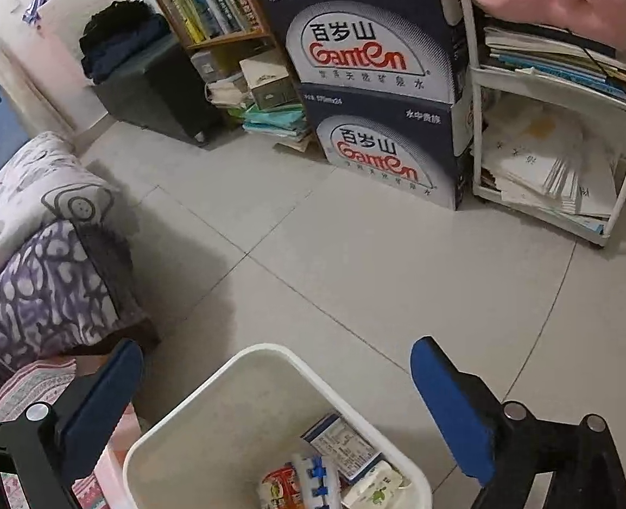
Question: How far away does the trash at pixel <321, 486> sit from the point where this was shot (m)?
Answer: 0.358

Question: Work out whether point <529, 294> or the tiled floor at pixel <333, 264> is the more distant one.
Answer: tiled floor at pixel <333, 264>

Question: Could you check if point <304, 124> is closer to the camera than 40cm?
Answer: no

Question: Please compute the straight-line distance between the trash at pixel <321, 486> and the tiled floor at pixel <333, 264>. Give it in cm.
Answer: 41.2

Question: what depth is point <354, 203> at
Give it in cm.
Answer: 74.2

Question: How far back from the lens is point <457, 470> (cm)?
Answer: 37.4

